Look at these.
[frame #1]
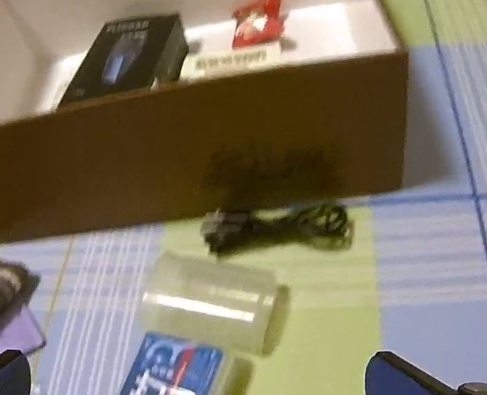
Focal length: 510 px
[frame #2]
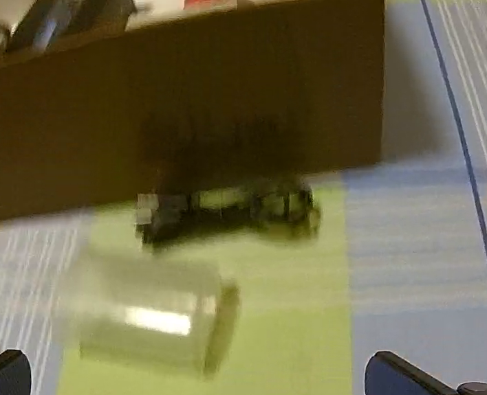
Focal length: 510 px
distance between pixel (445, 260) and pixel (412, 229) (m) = 0.025
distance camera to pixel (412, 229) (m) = 0.262
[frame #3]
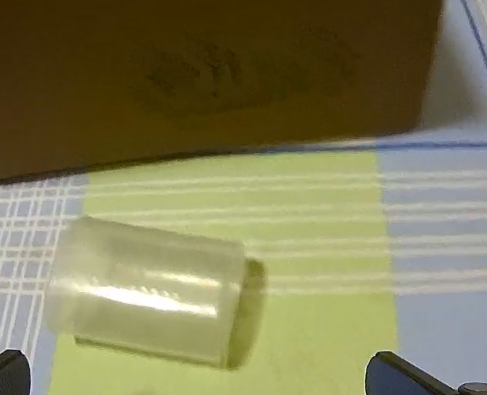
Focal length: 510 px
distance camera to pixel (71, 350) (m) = 0.208
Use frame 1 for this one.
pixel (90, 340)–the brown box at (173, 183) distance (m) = 0.117
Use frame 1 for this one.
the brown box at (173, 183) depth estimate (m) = 0.335
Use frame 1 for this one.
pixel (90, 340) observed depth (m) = 0.321
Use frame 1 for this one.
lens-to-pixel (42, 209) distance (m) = 0.351
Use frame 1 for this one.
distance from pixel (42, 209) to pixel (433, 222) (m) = 0.271
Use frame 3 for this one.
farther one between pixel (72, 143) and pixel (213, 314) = pixel (72, 143)
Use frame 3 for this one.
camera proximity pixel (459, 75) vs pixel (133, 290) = pixel (133, 290)
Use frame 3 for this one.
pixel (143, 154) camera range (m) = 0.253
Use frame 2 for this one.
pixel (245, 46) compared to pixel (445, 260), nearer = pixel (245, 46)
